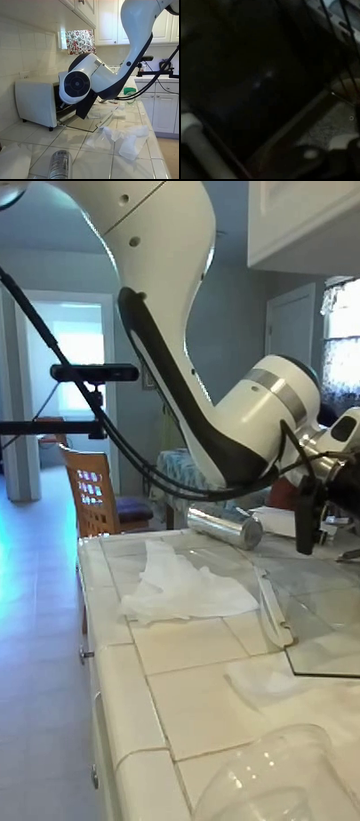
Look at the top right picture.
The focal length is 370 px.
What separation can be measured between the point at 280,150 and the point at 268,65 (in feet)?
0.342

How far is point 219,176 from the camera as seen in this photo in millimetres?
230

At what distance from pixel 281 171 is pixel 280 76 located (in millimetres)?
192

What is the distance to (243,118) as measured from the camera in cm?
30.6

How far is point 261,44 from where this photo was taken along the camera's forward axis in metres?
0.267

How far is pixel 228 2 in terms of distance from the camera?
0.760 feet

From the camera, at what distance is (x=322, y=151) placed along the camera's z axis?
0.120 meters

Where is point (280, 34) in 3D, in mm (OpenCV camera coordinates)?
(8, -40, 271)

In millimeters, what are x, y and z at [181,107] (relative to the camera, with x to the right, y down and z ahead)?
(-58, 12, 258)

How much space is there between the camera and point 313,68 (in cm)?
31.9

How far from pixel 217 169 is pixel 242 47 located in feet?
0.269

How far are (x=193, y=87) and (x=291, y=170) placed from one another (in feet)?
0.513

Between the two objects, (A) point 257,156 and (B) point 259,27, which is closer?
(B) point 259,27

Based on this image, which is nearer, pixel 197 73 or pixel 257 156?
pixel 197 73

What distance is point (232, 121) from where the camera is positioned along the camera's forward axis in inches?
11.79

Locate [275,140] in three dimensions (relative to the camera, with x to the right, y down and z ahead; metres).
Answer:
(0.005, 0.049, 0.355)

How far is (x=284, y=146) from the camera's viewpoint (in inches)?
13.97

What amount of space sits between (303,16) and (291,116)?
0.112 metres

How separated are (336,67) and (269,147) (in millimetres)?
101

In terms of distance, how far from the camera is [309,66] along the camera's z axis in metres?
0.313
